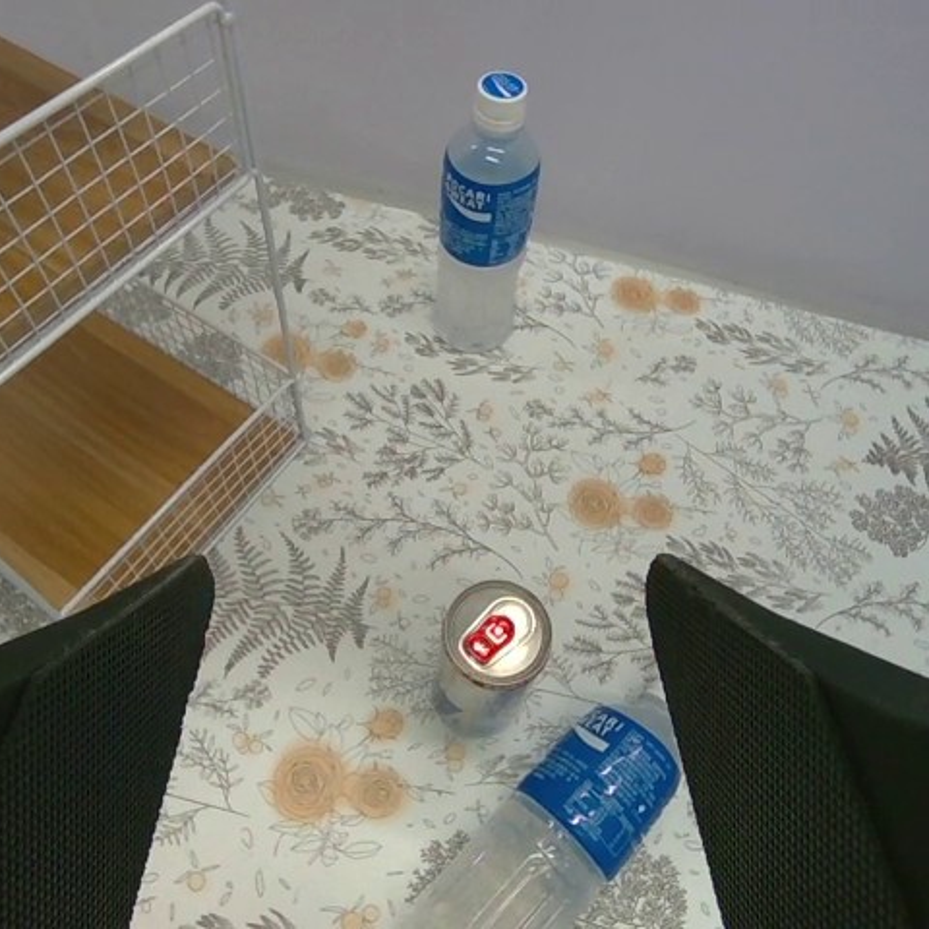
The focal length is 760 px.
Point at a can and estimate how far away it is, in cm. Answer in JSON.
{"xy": [496, 628], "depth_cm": 35.6}
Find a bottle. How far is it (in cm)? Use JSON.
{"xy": [492, 165], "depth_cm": 45.8}
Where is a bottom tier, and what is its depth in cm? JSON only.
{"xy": [109, 459], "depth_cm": 52.5}
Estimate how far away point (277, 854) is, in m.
0.425
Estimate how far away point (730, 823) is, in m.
0.106
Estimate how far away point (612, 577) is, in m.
0.514
